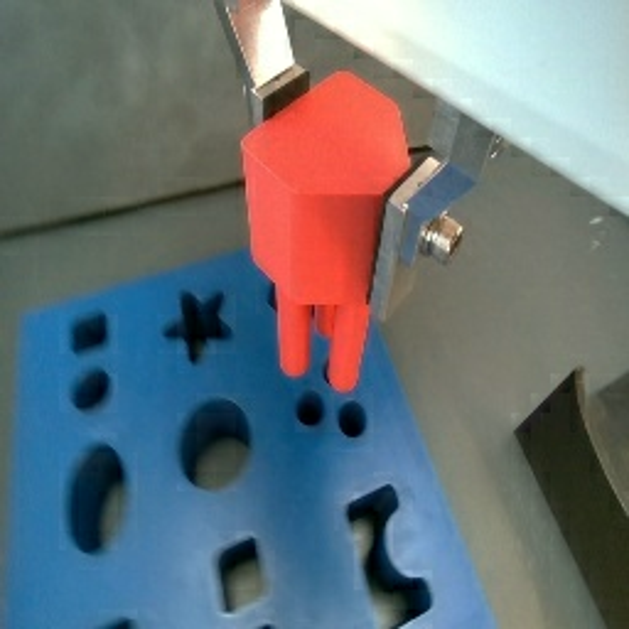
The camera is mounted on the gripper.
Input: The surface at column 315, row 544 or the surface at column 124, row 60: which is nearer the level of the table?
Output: surface at column 315, row 544
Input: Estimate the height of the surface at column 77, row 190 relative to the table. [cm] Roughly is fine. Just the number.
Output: 2
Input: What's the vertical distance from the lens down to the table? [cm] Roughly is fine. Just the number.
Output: 27
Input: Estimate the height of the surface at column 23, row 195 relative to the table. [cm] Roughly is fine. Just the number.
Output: 2
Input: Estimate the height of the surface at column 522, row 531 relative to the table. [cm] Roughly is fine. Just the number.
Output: 0
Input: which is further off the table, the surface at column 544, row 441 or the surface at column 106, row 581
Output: surface at column 106, row 581
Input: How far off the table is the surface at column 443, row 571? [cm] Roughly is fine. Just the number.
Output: 5
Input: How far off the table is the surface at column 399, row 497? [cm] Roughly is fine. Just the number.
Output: 5
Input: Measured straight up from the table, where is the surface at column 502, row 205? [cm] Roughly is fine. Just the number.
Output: 0
